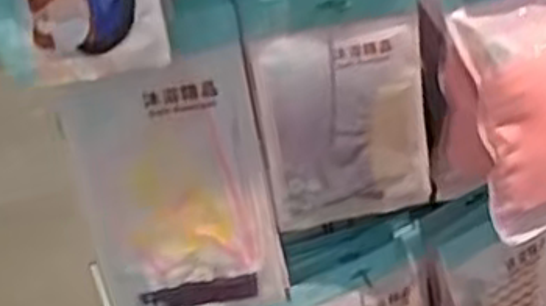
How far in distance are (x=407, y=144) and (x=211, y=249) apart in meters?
0.188

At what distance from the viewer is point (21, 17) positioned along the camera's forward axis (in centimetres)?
65.6

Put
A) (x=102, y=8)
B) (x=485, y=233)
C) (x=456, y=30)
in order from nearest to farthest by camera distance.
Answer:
1. (x=102, y=8)
2. (x=456, y=30)
3. (x=485, y=233)

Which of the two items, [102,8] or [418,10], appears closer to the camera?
[102,8]

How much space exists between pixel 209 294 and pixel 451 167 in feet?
0.784

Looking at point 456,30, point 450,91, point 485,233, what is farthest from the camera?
point 485,233

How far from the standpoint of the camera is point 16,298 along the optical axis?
206.6cm

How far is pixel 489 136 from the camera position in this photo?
813 mm

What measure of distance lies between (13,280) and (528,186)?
1.480 metres

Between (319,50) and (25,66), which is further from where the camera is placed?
(319,50)

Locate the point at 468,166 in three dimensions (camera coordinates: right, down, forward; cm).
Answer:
(17.3, 1.2, 88.9)

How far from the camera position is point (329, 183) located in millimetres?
863

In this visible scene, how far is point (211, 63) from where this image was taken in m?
0.772

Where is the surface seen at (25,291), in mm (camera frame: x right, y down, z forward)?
(-502, 281, 2078)

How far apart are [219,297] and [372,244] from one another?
176mm

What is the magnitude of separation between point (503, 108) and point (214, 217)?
253 millimetres

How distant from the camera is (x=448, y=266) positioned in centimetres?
95.7

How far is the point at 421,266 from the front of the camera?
0.974m

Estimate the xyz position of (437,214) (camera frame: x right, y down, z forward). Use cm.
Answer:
(16.1, 6.0, 98.2)

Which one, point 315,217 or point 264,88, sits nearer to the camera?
point 264,88

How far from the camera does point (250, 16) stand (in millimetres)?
761

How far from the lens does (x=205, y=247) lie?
2.793 feet

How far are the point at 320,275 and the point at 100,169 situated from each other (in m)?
0.259
